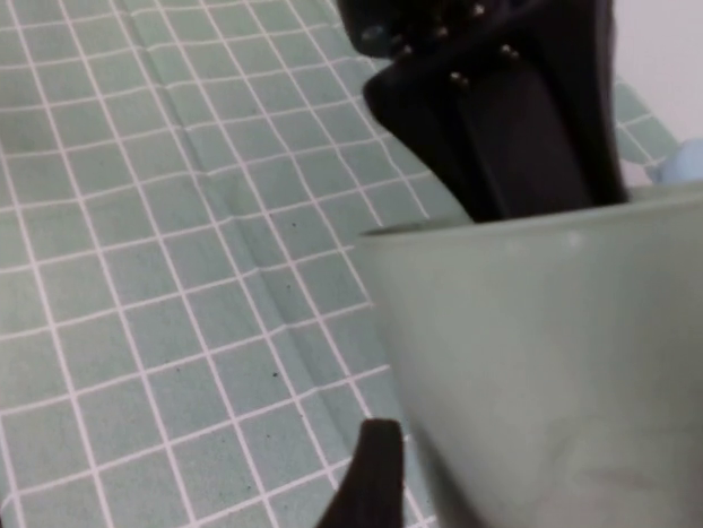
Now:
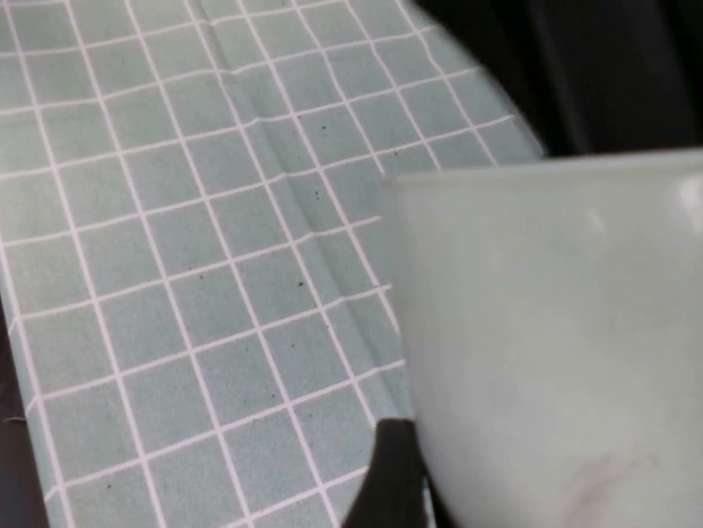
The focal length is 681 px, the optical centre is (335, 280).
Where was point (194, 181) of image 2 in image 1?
[171, 276]
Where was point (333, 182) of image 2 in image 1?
[304, 275]
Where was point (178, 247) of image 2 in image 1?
[154, 340]
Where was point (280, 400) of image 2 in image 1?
[256, 492]
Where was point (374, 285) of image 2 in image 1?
[346, 375]
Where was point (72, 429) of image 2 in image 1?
[48, 526]
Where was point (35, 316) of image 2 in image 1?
[13, 411]
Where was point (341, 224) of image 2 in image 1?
[313, 316]
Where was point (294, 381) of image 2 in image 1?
[269, 472]
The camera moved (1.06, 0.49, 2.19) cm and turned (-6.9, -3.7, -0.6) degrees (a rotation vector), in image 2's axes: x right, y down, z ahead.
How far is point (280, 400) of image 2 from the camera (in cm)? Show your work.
In image 1: (256, 492)
Lens distortion: small
Without the rotation = (256, 492) rotated by (6.9, 3.7, 0.6) degrees = (300, 403)
Shift in x = 300 - 280 = 20 px
Pixels from centre = 300 - 335 = -35 px
Depth = (focal length * move right - pixels from centre * move ahead) / shift = (681 * 1.06 - (-35) * 2.19) / 20 = (721.86 - (-76.65)) / 20 = 798.51 / 20 = 39.9 cm
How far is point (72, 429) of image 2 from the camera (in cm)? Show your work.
In image 1: (48, 526)
Lens distortion: small
Without the rotation = (48, 526) rotated by (6.9, 3.7, 0.6) degrees = (105, 429)
Shift in x = 105 - 72 = 33 px
Pixels from centre = 105 - 335 = -230 px
Depth = (focal length * move right - pixels from centre * move ahead) / shift = (681 * 1.06 - (-230) * 2.19) / 33 = (721.86 - (-503.7)) / 33 = 1225.56 / 33 = 37.1 cm
